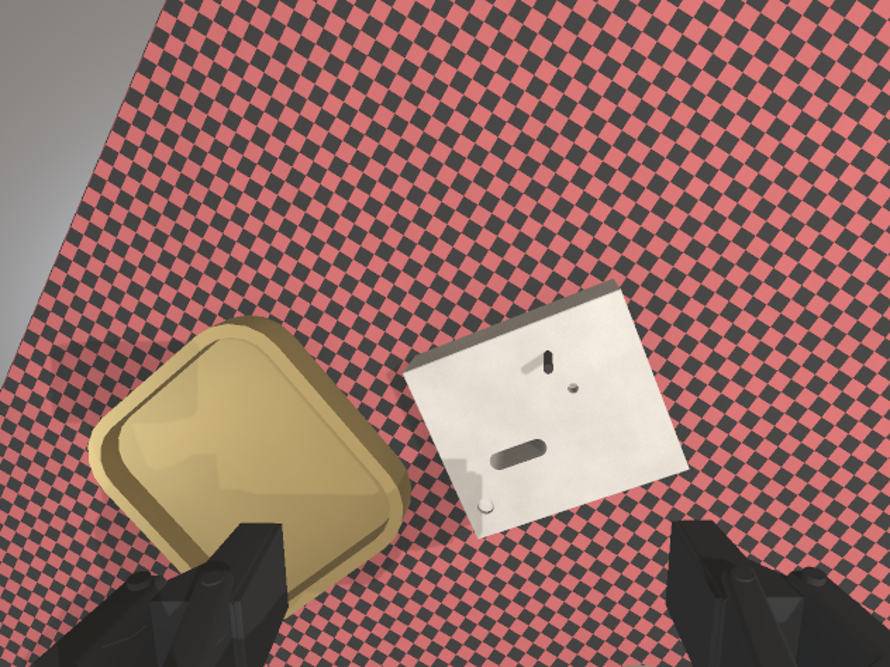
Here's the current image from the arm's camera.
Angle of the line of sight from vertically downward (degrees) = 16 deg
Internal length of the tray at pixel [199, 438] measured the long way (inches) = 5.8 in
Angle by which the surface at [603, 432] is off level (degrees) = 0 deg
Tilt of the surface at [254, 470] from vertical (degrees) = 90 deg
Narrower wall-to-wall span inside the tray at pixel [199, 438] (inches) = 5.2 in
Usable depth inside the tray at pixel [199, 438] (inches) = 0.7 in
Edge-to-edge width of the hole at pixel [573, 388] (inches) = 0.2 in
